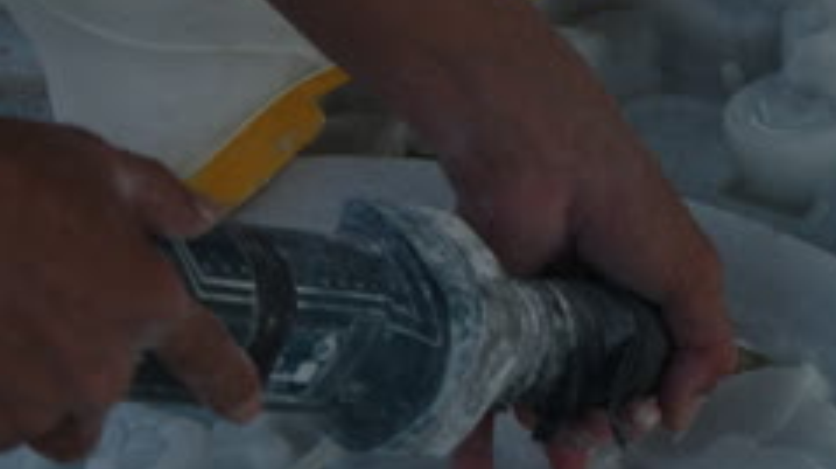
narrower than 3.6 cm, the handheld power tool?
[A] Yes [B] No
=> [B] No
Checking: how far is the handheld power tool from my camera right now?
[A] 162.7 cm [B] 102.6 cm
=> [B] 102.6 cm
